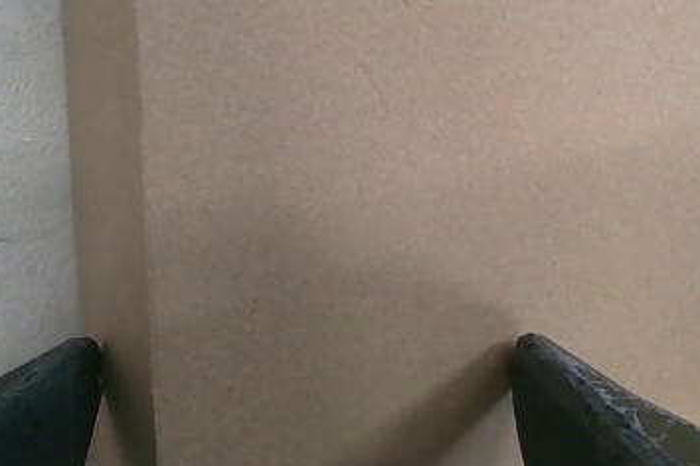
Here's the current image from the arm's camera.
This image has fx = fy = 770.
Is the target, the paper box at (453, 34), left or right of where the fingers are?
Hmm, right.

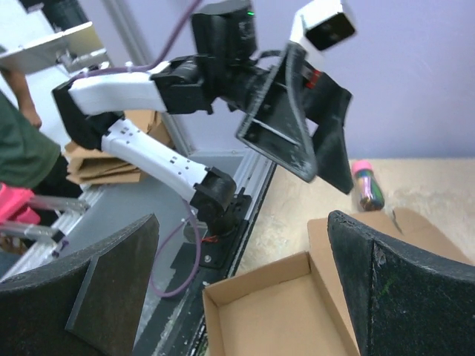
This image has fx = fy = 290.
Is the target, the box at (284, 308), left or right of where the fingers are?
Hmm, right.

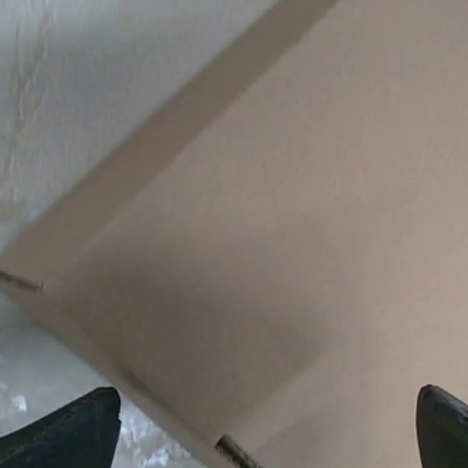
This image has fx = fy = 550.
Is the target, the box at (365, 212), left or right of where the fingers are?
Hmm, right.

